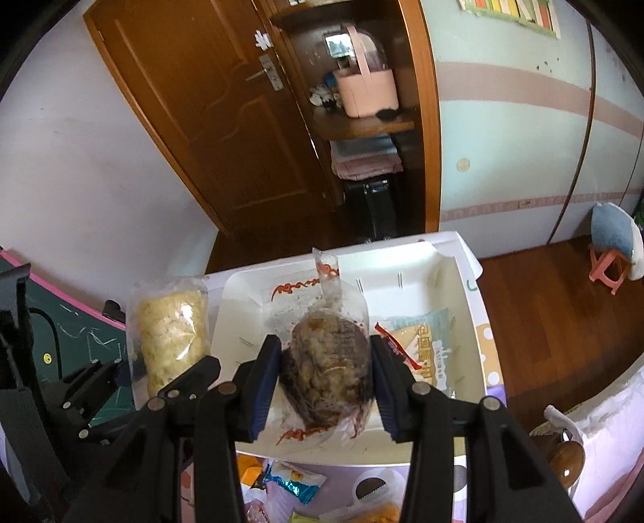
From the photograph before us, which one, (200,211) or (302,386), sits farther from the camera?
(200,211)

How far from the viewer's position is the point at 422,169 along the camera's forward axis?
0.665m

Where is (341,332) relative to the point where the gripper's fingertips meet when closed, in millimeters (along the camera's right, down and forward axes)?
(8, -11, -19)

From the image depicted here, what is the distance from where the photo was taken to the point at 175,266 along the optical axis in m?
1.202

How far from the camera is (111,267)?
0.777 metres

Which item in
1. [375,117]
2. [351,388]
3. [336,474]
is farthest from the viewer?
[375,117]

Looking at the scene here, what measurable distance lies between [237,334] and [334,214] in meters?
1.255

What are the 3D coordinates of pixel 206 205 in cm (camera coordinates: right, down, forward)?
(-77.9, -47.9, 147.1)

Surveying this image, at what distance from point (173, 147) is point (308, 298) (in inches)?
59.28

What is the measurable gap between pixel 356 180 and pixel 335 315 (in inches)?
36.41

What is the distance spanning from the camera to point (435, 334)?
0.897ft

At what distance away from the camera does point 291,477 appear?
0.227m

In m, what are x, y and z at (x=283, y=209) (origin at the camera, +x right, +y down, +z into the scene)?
(-0.244, -0.426, 1.504)

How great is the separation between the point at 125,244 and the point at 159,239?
0.796ft

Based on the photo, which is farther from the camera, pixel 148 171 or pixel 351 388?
pixel 148 171

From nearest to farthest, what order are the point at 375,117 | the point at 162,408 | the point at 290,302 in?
the point at 162,408
the point at 290,302
the point at 375,117

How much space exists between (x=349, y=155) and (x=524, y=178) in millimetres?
728

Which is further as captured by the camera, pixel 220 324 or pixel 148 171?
pixel 148 171

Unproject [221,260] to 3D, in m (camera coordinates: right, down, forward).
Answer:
(-0.675, -0.114, 1.548)

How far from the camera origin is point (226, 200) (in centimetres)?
145.1

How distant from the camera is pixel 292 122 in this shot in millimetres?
1032

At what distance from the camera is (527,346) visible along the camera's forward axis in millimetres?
758

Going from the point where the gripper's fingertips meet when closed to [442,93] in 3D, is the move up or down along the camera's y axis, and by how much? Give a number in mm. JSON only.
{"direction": "up", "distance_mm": 513}

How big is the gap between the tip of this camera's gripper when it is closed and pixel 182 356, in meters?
0.094

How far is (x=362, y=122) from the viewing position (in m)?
0.650

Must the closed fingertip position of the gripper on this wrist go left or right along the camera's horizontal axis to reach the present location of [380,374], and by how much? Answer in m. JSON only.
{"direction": "right", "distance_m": 0.022}

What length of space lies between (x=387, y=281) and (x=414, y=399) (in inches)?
11.35
